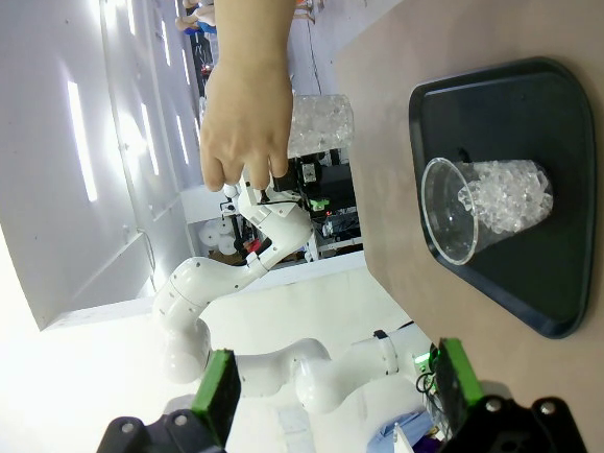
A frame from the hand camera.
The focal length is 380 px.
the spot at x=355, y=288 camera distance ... 1.96 m
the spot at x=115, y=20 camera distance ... 3.92 m
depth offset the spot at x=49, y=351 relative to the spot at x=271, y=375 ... 1.11 m
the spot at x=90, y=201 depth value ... 3.04 m
